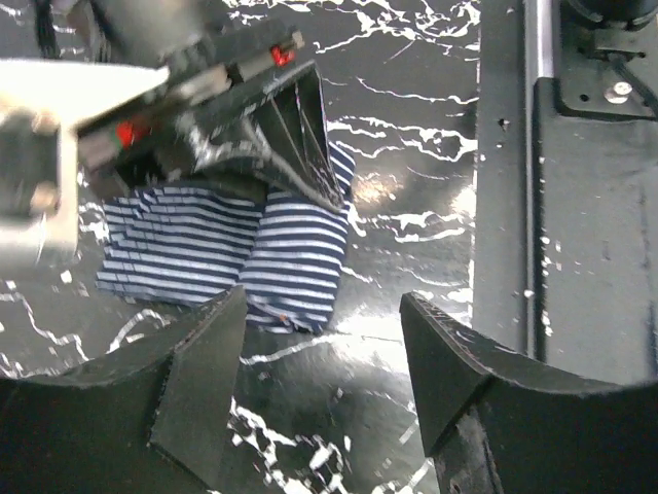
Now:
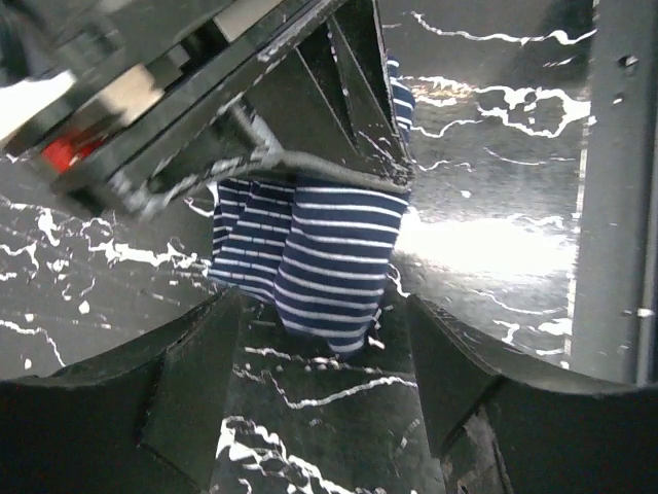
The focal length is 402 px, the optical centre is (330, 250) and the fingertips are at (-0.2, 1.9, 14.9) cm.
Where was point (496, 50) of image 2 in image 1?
[413, 104]
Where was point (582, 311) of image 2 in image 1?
[481, 288]
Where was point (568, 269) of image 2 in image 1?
[467, 252]
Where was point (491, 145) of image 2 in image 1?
[411, 164]
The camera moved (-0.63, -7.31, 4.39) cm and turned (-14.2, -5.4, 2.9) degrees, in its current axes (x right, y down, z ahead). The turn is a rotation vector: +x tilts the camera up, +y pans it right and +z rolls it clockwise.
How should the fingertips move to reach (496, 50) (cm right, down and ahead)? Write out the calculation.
In image 1: (413, 104)
Lens distortion: small
Without the rotation = (413, 104) rotated by (14.2, 5.4, -2.9) degrees = (457, -35)
Disparity in y = -35 - 50 = -85 px
Pixels from centre = -35 - 250 = -285 px
Depth = (focal length * move down - pixels from centre * move ahead) / disparity = (402 * (-7.31) - (-285) * 4.39) / (-85) = (-2938.62 - (-1251.15)) / (-85) = -1687.47 / (-85) = 19.9 cm
Right of the camera = (x - centre x) * depth / focal length = (496 - 330) * 19.9 / 402 = 8.2 cm
Down from the camera = (y - centre y) * depth / focal length = (50 - 250) * 19.9 / 402 = -9.9 cm
Offset = (right, down, depth) - fingertips = (8.2, -9.9, 19.9) - (-0.2, 1.9, 14.9) = (8.4, -11.8, 5.0) cm
Between the fingers? no
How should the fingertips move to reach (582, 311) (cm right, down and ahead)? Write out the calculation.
In image 1: (481, 288)
Lens distortion: small
Without the rotation = (481, 288) rotated by (14.2, 5.4, -2.9) degrees = (527, 178)
Disparity in y = 178 - 311 = -133 px
Pixels from centre = 178 - 250 = -72 px
Depth = (focal length * move down - pixels from centre * move ahead) / disparity = (402 * (-7.31) - (-72) * 4.39) / (-133) = (-2938.62 - (-316.08)) / (-133) = -2622.54 / (-133) = 19.7 cm
Right of the camera ≈ 12.5 cm
Down from the camera ≈ 3.0 cm
Offset = (right, down, depth) - fingertips = (12.5, 3.0, 19.7) - (-0.2, 1.9, 14.9) = (12.7, 1.1, 4.8) cm
Between the fingers? no
